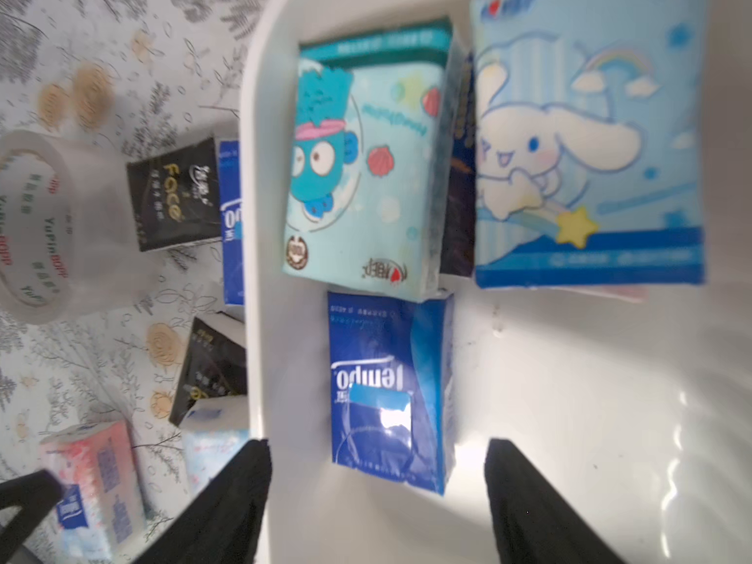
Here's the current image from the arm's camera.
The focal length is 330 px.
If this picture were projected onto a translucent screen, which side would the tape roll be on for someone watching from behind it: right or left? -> Right
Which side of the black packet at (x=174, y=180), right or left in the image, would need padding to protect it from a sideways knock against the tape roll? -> Left
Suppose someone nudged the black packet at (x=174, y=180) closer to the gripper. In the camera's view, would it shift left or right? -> Right
